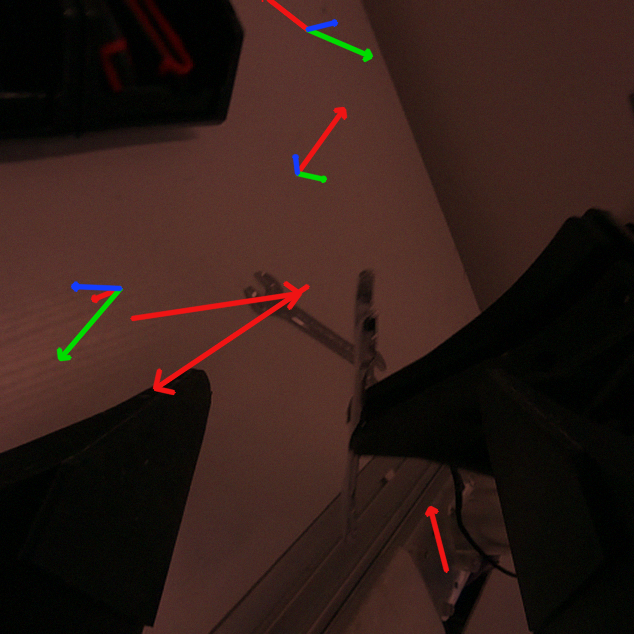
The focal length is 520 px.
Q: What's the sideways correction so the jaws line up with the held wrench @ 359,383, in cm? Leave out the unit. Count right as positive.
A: 0.5
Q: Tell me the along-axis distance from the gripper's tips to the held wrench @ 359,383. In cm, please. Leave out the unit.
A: 2.3
